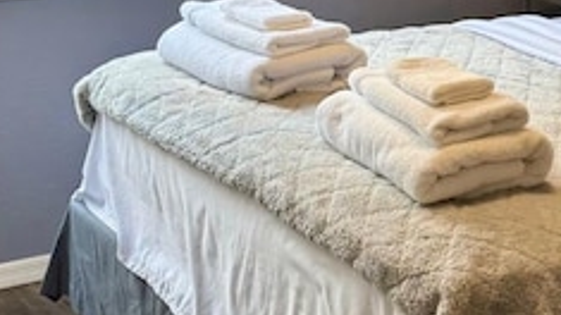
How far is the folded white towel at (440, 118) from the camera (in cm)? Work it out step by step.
Edges: (350, 90), (521, 103)
Actual size: about 28.7 cm
Apparent size = sqrt((521 - 350)^2 + (103 - 90)^2) = 171 px
Focal length: about 1370 px
Distance from the camera = focal length * actual size / apparent size = 1370 * 28.7 / 171 = 229.9 cm
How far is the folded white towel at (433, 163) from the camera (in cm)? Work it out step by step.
Edges: (315, 122), (551, 169)
Actual size: about 39.8 cm
Apparent size = sqrt((551 - 315)^2 + (169 - 122)^2) = 241 px
Distance from the camera = focal length * actual size / apparent size = 1370 * 39.8 / 241 = 226.2 cm
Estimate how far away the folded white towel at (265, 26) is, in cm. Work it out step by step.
Edges: (191, 1), (336, 44)
Actual size: about 31.0 cm
Apparent size = sqrt((336 - 191)^2 + (44 - 1)^2) = 151 px
Distance from the camera = focal length * actual size / apparent size = 1370 * 31.0 / 151 = 281.3 cm
